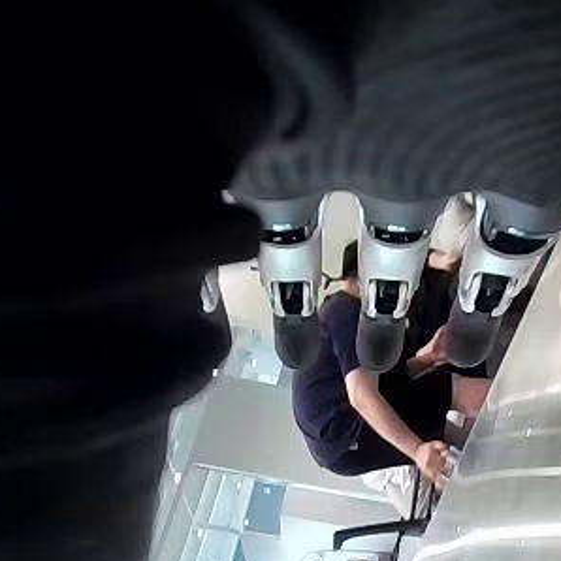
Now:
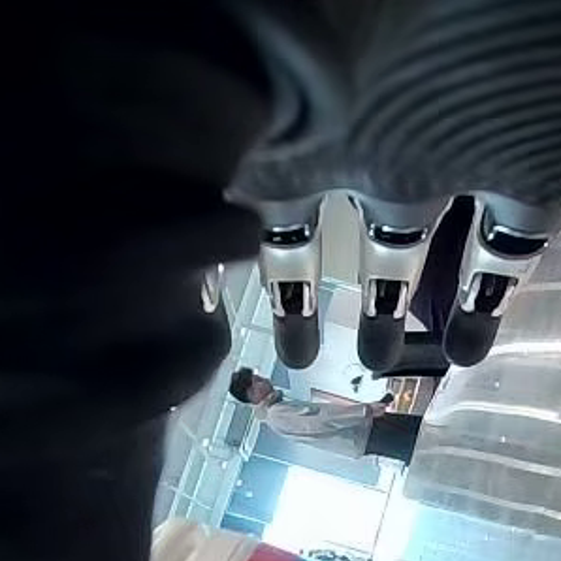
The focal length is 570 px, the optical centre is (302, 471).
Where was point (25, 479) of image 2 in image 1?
on the gripper
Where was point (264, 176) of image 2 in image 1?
on the gripper
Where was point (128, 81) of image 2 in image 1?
on the gripper
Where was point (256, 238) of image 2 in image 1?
on the gripper
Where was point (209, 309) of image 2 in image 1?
on the gripper
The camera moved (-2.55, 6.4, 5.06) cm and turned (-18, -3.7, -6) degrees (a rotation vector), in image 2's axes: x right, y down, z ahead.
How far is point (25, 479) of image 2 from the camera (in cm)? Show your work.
Same point in image 1: it moves with the camera, so can't triangulate
Estimated depth ~ 5.4 cm
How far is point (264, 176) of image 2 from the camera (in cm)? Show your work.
Same point in image 1: it moves with the camera, so can't triangulate
Estimated depth ~ 9.0 cm
